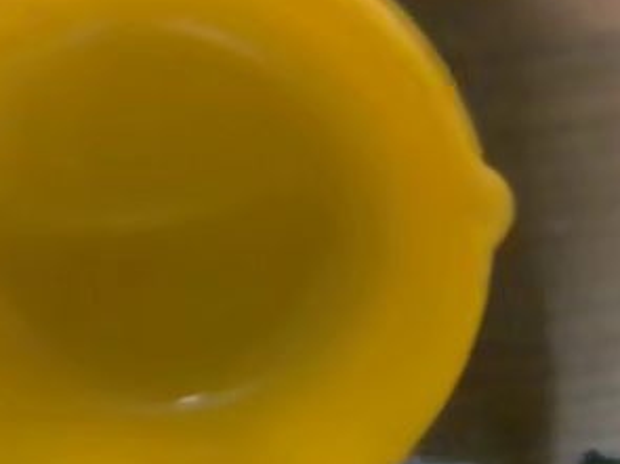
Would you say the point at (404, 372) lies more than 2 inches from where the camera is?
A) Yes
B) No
A
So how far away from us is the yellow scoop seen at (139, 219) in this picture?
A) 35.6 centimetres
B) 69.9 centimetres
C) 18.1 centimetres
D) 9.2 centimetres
D
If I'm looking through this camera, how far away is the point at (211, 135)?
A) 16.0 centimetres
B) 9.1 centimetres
B
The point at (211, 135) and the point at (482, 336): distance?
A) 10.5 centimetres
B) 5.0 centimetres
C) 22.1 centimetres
B
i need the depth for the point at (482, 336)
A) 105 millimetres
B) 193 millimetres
A
